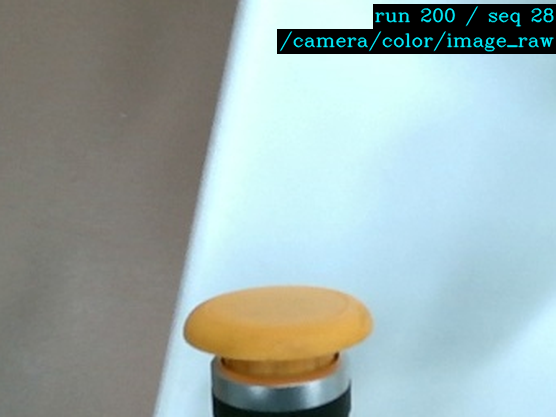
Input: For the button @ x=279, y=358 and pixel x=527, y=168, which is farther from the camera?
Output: pixel x=527, y=168
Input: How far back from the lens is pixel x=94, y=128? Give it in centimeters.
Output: approximately 45.1 centimetres
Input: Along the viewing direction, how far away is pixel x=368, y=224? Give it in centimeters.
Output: approximately 23.2 centimetres
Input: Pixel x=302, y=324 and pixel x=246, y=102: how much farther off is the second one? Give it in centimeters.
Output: approximately 10.4 centimetres
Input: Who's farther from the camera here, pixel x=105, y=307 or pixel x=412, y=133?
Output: pixel x=105, y=307
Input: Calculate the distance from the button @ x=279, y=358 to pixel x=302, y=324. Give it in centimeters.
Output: approximately 0.9 centimetres
